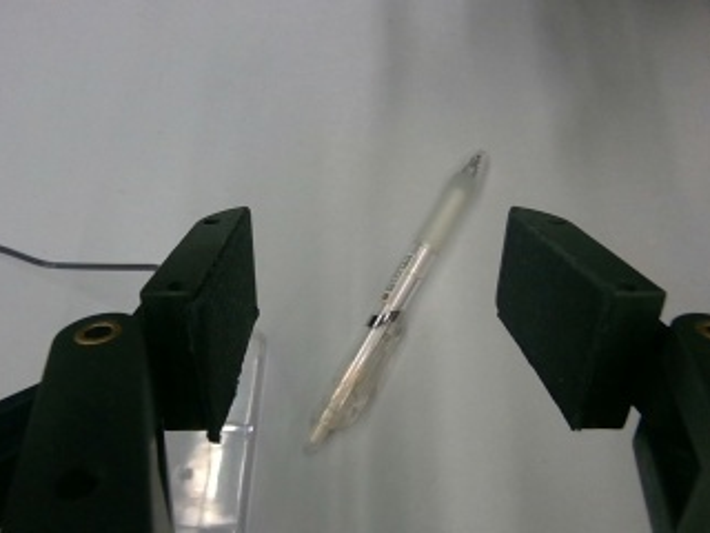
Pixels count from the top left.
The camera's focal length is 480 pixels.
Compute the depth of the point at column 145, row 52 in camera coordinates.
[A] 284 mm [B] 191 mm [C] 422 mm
[A] 284 mm
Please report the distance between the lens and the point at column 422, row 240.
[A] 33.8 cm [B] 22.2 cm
[B] 22.2 cm
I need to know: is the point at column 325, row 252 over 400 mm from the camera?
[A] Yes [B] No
[B] No
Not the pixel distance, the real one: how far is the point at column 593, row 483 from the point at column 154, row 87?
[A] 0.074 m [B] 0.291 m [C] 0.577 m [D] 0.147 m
[B] 0.291 m
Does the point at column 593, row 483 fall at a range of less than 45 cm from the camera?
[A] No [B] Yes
[B] Yes
